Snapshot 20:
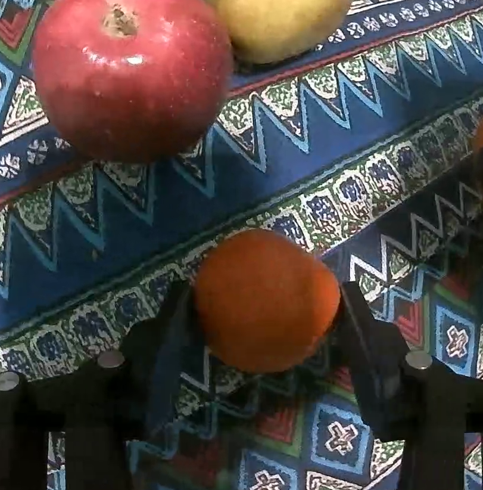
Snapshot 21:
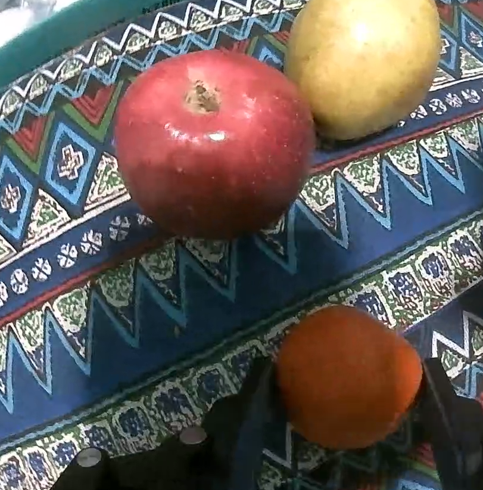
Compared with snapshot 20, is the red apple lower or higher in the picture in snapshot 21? lower
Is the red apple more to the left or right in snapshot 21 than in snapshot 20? right
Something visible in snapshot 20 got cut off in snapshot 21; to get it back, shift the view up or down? down
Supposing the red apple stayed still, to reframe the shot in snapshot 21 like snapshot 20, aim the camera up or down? down
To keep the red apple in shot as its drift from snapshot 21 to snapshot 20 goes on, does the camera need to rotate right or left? left
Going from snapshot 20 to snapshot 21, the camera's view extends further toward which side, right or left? left
